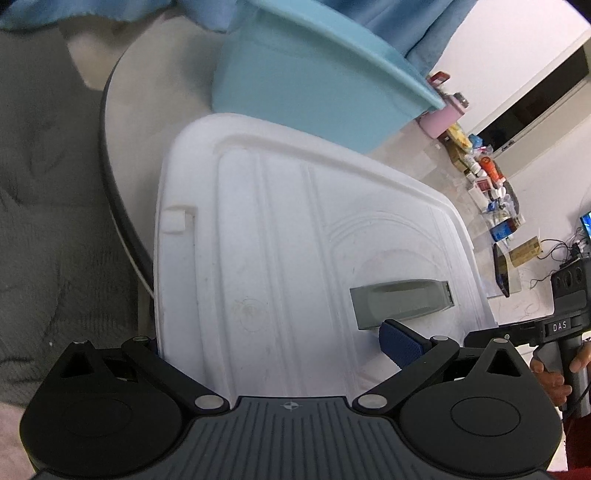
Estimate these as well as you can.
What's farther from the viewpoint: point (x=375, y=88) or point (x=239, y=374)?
point (x=375, y=88)
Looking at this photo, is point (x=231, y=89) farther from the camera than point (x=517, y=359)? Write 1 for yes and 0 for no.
1
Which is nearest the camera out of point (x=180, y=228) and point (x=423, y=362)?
point (x=423, y=362)
